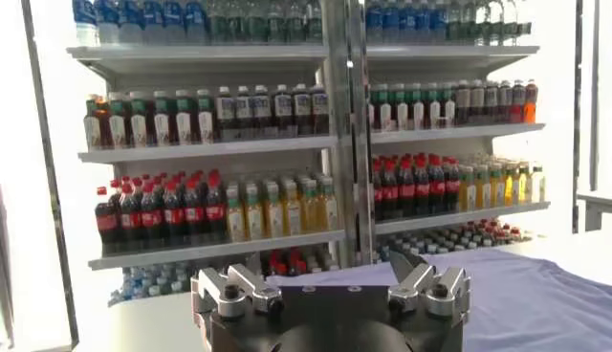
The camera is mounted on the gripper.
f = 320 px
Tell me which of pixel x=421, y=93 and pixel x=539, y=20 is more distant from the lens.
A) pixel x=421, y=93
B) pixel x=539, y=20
B)
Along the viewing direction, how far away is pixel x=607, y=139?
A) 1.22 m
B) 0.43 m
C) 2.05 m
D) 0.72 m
C)
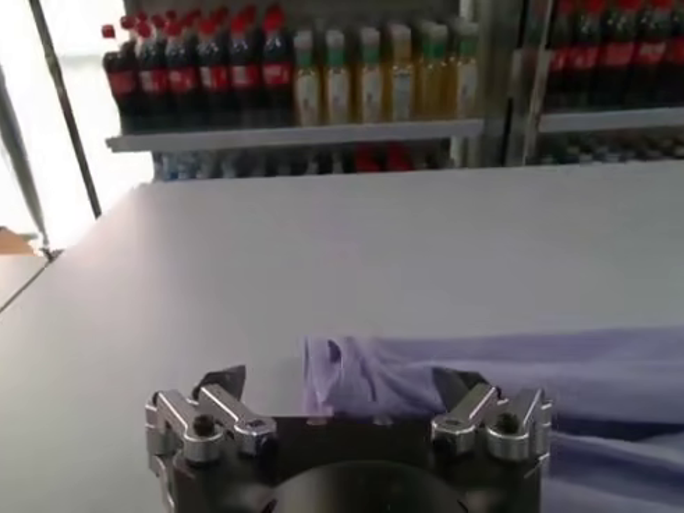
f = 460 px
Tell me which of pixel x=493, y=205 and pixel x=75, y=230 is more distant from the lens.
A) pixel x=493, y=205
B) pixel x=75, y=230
B)
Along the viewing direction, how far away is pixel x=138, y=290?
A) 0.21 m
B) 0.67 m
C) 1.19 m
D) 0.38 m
D)
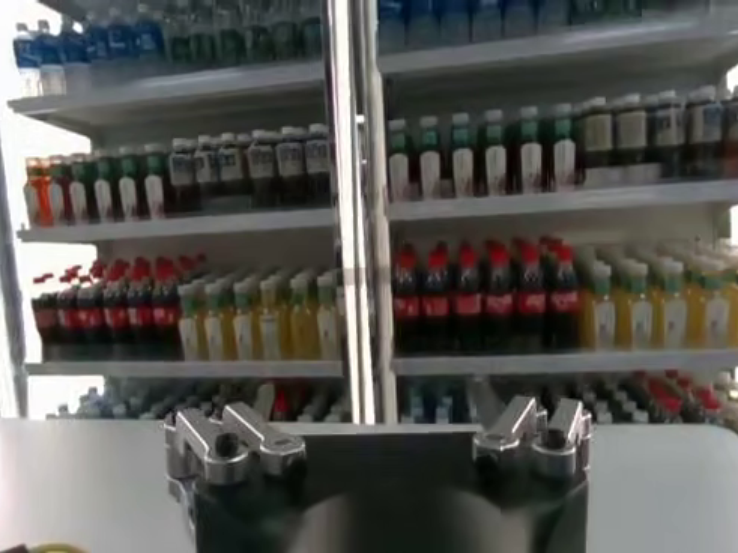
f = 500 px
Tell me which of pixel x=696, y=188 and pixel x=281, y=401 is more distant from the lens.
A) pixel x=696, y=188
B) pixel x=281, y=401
B)
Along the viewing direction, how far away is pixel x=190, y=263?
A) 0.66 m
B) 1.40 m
B)
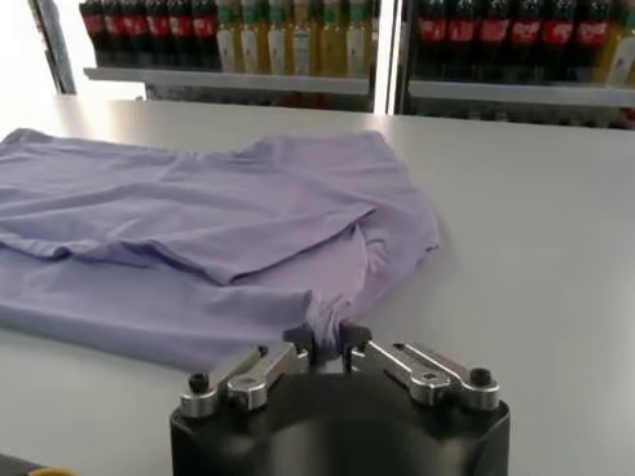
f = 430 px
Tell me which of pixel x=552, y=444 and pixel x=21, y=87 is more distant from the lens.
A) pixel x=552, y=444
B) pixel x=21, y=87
B)
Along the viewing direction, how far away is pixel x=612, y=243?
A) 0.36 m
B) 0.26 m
A)
